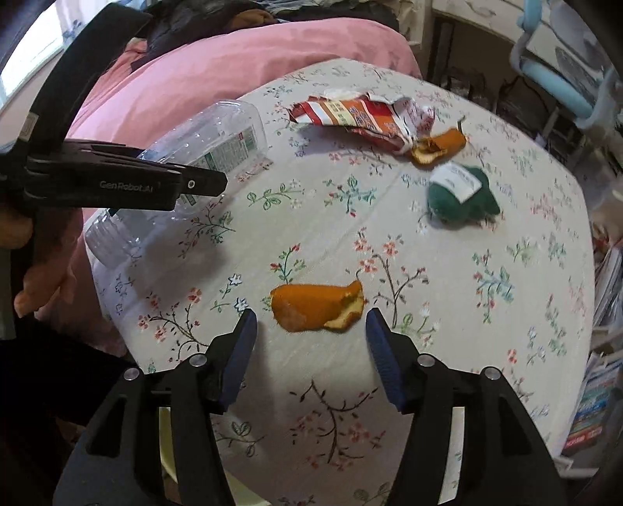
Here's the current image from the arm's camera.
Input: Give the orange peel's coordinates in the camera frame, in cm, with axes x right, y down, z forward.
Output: (0.3, 2.5, 11.1)
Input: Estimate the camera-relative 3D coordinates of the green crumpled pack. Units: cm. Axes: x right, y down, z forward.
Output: (10.4, -4.0, 14.0)
